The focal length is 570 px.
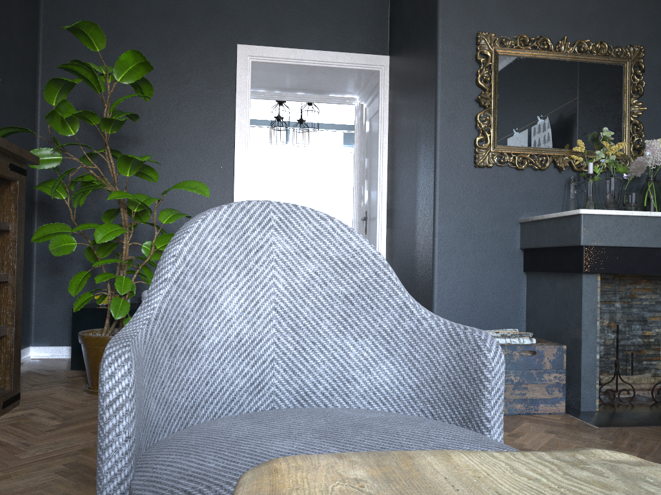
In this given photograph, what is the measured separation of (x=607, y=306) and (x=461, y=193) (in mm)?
1085

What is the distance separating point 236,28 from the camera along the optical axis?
13.8 ft

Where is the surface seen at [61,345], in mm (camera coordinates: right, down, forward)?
(-1877, 622, 3986)

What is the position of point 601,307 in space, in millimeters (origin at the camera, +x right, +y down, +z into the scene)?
(1572, 297, 3323)

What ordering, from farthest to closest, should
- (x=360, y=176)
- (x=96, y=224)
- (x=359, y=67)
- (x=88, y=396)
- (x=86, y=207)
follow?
(x=360, y=176) → (x=359, y=67) → (x=86, y=207) → (x=96, y=224) → (x=88, y=396)

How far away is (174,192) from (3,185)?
60.2 inches

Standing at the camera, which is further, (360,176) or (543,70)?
(360,176)

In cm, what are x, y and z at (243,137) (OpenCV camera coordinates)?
(-64, -87, 416)

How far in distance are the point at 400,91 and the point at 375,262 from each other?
3.12m

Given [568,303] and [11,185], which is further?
[568,303]

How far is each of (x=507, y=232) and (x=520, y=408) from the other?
1.06 metres

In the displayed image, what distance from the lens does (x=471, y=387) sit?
38.9 inches

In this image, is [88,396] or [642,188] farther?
[642,188]

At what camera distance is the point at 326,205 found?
348 inches

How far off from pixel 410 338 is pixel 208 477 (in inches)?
19.3

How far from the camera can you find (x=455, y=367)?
1020 millimetres

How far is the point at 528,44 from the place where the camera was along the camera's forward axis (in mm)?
3301

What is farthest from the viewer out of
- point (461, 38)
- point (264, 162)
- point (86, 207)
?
point (264, 162)

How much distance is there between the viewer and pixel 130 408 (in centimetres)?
73

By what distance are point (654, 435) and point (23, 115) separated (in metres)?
3.99

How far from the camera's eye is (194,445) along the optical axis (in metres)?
0.84

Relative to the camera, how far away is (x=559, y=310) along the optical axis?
295 cm

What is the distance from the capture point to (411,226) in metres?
3.66
